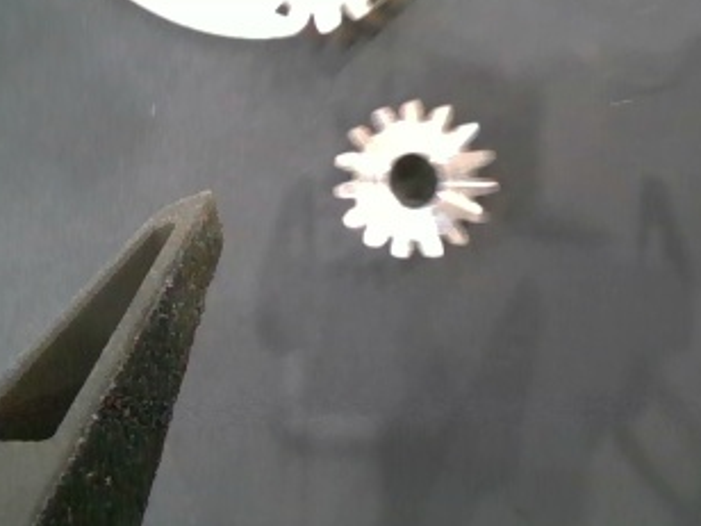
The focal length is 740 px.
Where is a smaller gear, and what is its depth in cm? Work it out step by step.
Location: (417, 187)
Edges: (416, 101), (416, 247)
Span in pixels = 247 - 101 = 146 px
True span ~ 3.9 cm
Depth = focal length * true span / span in pixels = 740 * 3.9 / 146 = 19.8 cm
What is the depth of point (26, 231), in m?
0.232
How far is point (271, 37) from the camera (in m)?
0.216
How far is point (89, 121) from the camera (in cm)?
22.5
